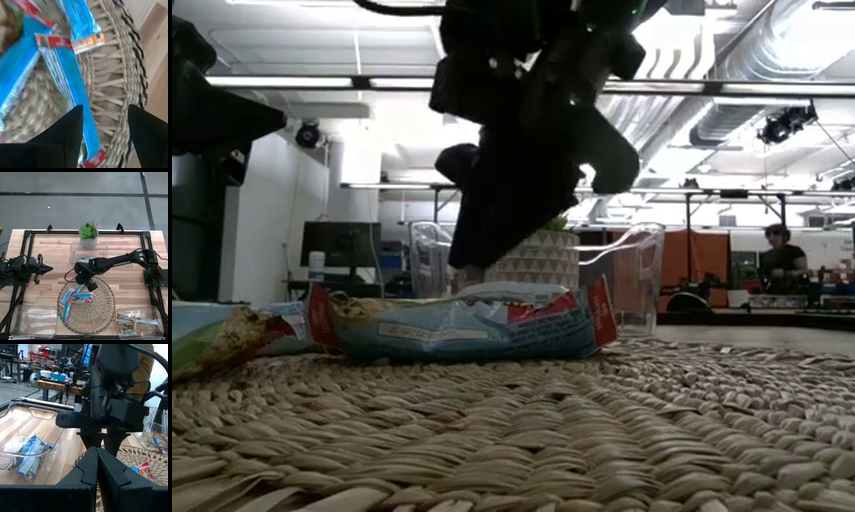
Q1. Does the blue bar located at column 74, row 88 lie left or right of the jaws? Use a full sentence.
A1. The blue bar located at column 74, row 88 lies to the gripper's left.

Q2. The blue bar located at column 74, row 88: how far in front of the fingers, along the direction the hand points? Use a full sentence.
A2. Along where the gripper points, the separation between its tips and the blue bar located at column 74, row 88 is 36 mm.

